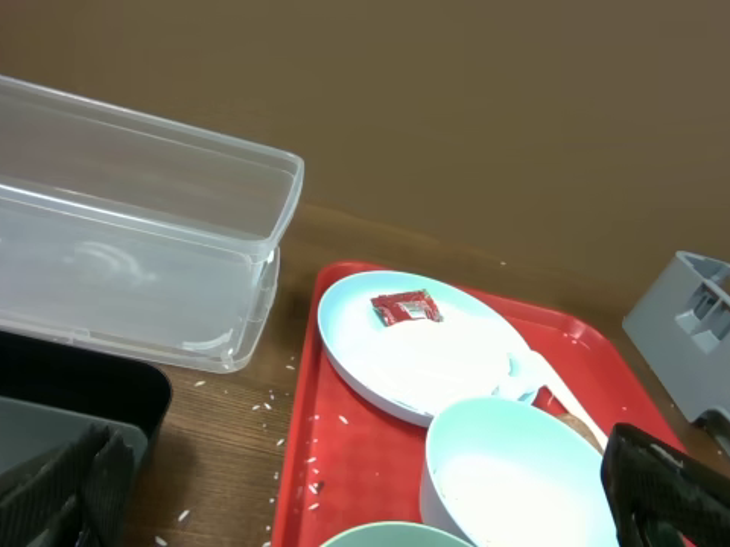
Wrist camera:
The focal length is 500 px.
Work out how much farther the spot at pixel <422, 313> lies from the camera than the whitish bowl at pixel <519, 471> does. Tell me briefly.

115 mm farther.

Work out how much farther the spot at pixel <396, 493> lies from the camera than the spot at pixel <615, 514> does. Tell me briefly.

196 mm farther.

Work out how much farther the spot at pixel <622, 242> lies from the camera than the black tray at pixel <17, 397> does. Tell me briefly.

364 mm farther.

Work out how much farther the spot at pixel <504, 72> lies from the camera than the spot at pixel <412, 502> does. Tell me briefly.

253 mm farther.

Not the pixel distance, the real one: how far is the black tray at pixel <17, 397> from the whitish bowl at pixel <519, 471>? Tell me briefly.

About 295 mm, straight-line.

